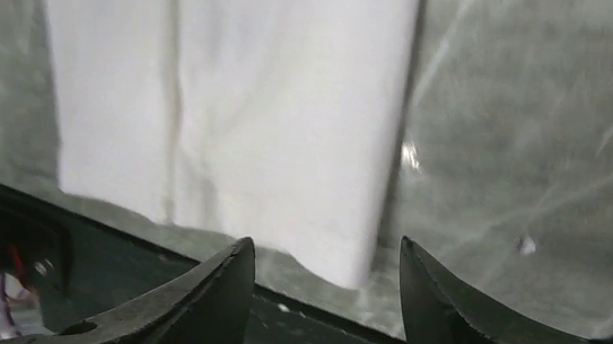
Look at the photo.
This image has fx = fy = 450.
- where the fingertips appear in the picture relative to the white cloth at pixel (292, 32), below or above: Below
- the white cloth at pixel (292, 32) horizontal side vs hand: Left
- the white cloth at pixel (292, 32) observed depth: 8.7 inches
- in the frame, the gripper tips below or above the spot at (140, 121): Below
